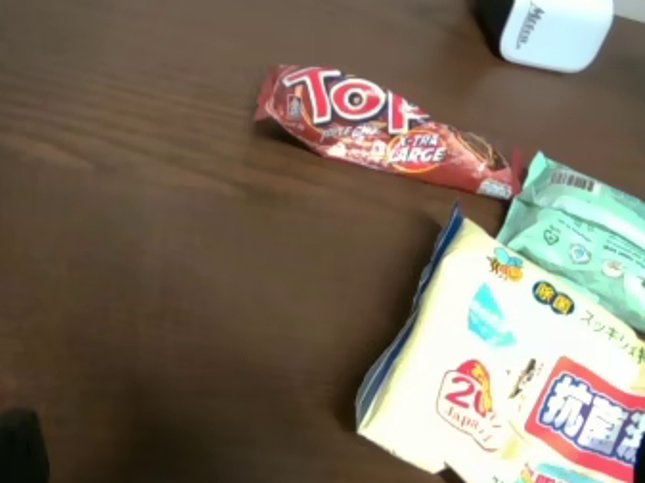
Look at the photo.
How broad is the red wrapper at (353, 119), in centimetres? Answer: About 4 cm.
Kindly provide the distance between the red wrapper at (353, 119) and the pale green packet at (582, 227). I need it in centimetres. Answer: About 13 cm.
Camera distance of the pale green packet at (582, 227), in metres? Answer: About 0.33 m.
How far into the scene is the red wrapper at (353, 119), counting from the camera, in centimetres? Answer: About 33 cm.
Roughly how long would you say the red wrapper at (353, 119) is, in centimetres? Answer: About 15 cm.
